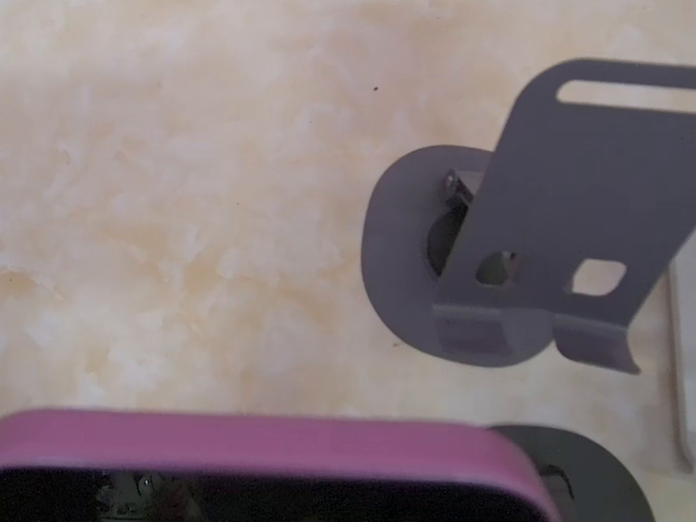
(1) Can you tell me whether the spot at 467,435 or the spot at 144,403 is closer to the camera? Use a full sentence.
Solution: Looking at the spot at 467,435 and the spot at 144,403, what sits nearer the lens is the spot at 467,435.
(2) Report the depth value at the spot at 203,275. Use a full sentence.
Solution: The range from the camera to the spot at 203,275 is 21.7 centimetres.
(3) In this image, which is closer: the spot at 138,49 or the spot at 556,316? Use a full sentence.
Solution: Comparing the spot at 138,49 and the spot at 556,316, the smaller distance from the camera belongs to the spot at 556,316.
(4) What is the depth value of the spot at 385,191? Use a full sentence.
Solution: The camera sees the spot at 385,191 at a depth of 23.5 centimetres.
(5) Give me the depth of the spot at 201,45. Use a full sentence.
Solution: From the lens, the spot at 201,45 is about 23.3 centimetres away.
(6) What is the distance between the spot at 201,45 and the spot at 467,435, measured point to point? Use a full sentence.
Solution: The actual distance between the spot at 201,45 and the spot at 467,435 is close to 21.5 centimetres.
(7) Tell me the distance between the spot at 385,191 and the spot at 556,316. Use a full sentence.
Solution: Taking depth into account, the spot at 385,191 and the spot at 556,316 are 8.0 centimetres apart.
